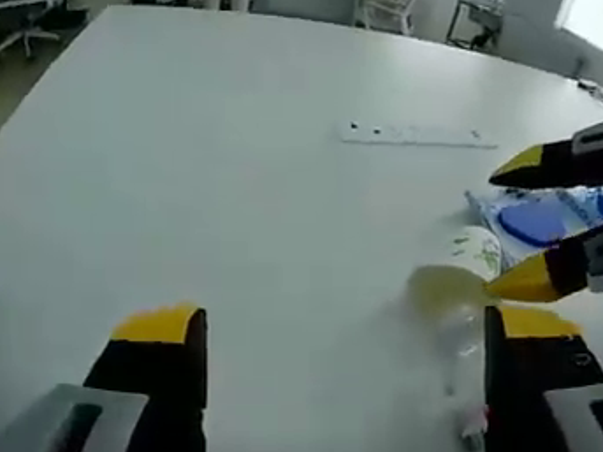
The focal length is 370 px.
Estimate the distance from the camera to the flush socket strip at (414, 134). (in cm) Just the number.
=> 51.9
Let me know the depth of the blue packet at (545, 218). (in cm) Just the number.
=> 39.6
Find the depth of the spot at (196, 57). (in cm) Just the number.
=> 57.6
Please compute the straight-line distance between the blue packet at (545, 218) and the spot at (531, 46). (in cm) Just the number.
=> 290.0
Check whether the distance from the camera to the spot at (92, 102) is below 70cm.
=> yes
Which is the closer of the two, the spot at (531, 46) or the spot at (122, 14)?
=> spot at (122, 14)
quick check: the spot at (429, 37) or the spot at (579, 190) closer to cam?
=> spot at (579, 190)
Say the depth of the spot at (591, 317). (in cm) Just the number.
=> 30.2
